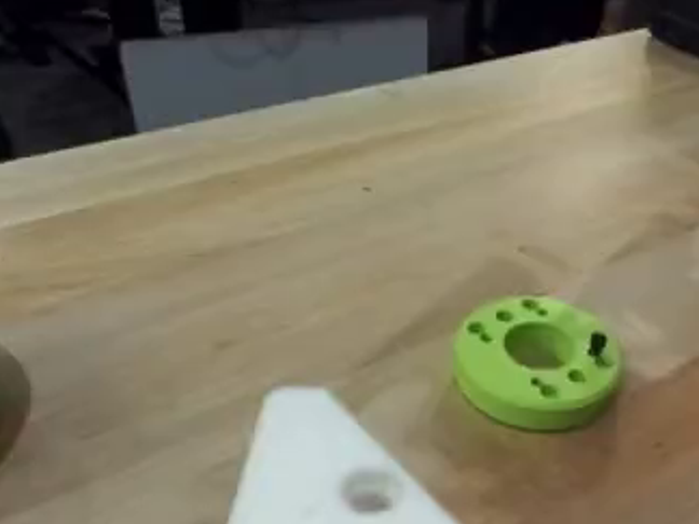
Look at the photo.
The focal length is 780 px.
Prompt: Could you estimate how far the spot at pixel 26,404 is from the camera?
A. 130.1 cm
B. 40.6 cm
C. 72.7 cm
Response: B. 40.6 cm

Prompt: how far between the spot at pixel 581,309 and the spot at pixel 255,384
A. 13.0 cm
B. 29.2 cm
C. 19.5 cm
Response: C. 19.5 cm

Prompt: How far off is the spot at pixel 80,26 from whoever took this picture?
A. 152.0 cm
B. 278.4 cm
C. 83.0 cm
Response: B. 278.4 cm

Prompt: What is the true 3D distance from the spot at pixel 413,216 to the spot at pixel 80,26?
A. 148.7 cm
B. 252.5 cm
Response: B. 252.5 cm

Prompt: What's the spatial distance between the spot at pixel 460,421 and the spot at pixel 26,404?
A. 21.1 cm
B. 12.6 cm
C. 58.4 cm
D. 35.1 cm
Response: A. 21.1 cm

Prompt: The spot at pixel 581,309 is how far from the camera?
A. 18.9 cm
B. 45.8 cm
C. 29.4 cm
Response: B. 45.8 cm

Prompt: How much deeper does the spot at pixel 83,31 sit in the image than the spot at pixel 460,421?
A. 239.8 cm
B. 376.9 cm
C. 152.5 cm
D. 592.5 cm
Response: A. 239.8 cm

